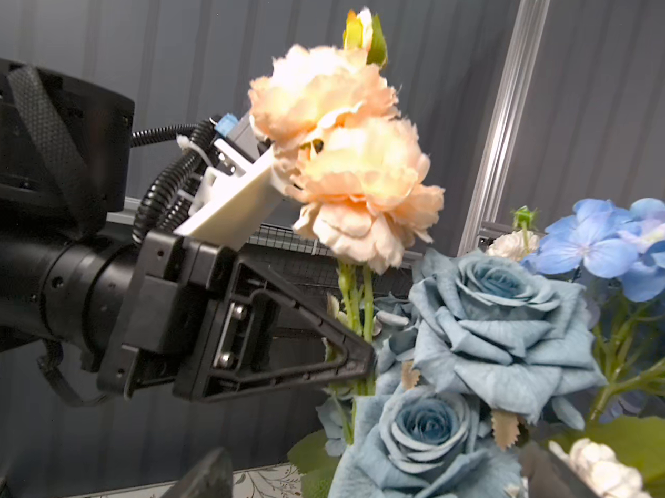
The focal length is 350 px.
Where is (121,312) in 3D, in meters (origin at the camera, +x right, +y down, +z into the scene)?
(-0.083, 0.024, 0.155)

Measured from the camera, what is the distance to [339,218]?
0.153 m

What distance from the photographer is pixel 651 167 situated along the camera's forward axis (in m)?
0.469

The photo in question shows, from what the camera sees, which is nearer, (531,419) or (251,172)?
(531,419)

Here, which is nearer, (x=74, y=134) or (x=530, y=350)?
(x=530, y=350)

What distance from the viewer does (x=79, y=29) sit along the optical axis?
0.478 meters

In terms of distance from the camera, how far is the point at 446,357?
0.475 ft

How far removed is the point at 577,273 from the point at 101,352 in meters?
0.252

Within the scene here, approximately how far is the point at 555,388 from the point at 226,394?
0.143 m

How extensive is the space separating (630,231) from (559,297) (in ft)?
0.220

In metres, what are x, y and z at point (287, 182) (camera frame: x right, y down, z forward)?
(-0.021, -0.031, 0.180)

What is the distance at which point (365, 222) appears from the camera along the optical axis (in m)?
0.152

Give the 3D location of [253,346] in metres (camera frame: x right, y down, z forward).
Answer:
(-0.037, 0.045, 0.179)

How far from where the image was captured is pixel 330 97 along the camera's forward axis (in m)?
0.158

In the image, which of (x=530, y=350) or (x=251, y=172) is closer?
(x=530, y=350)

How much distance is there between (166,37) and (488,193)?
60.8cm

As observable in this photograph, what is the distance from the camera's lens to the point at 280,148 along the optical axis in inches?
6.55

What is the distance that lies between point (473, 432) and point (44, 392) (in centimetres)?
61.3

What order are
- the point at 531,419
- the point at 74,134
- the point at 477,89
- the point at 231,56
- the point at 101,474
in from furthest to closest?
1. the point at 477,89
2. the point at 101,474
3. the point at 231,56
4. the point at 74,134
5. the point at 531,419

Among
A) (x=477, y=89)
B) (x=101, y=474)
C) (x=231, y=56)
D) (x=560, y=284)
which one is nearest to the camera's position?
(x=560, y=284)

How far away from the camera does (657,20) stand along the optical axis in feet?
1.599

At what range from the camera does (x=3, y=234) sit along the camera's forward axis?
0.200 meters
